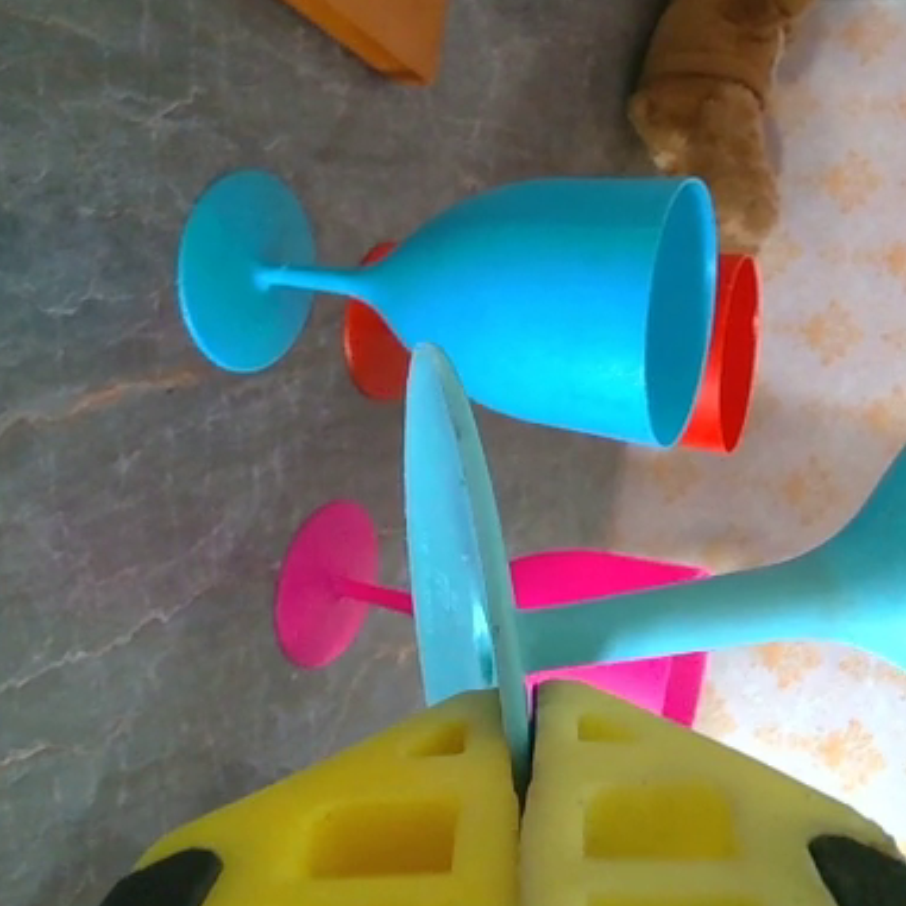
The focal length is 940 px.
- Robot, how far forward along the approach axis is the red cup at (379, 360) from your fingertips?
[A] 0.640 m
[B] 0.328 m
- [B]
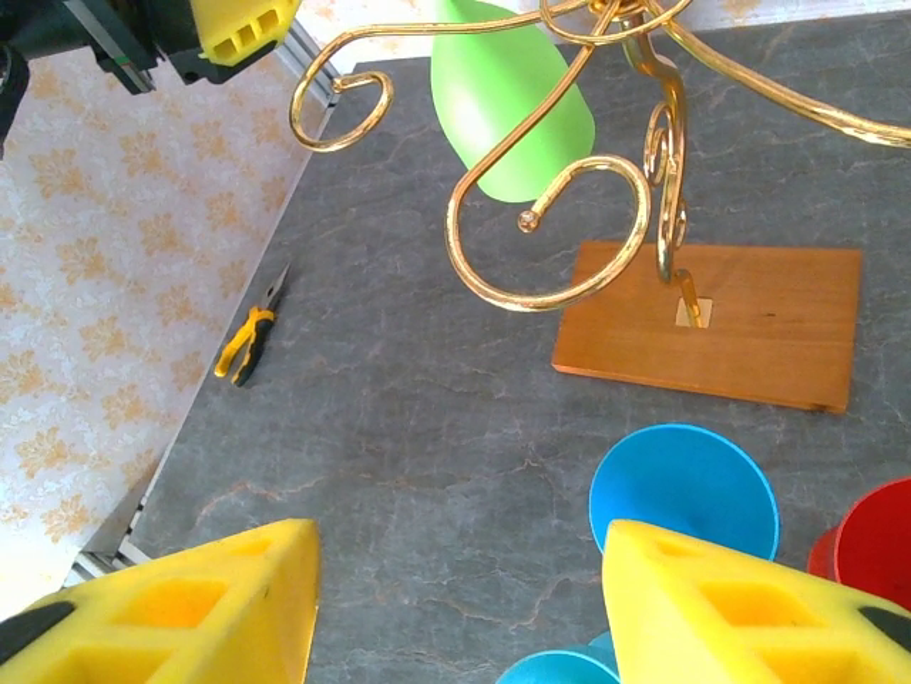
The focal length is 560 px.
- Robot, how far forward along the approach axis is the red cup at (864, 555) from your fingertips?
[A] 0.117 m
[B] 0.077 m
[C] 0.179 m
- [A]
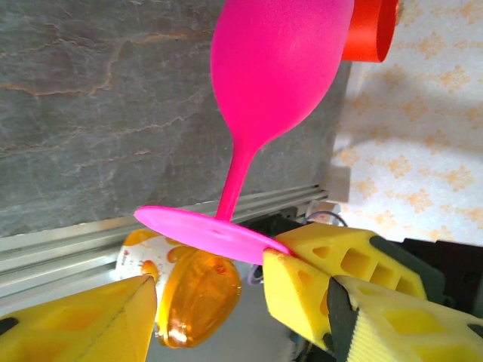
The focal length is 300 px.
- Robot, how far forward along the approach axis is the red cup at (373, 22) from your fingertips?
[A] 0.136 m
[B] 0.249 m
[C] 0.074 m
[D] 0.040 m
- [B]
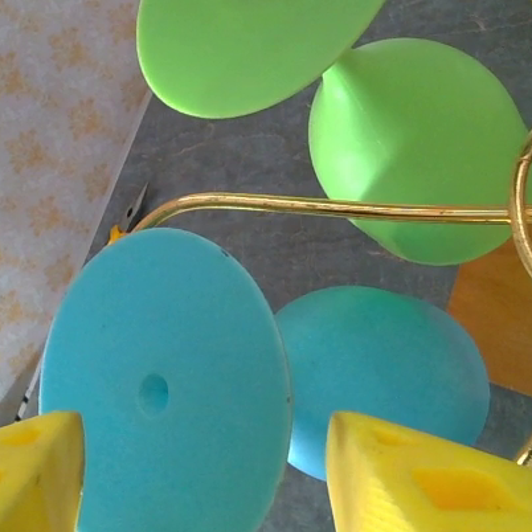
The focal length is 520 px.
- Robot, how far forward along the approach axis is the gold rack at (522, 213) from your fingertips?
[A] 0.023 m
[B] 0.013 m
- [A]
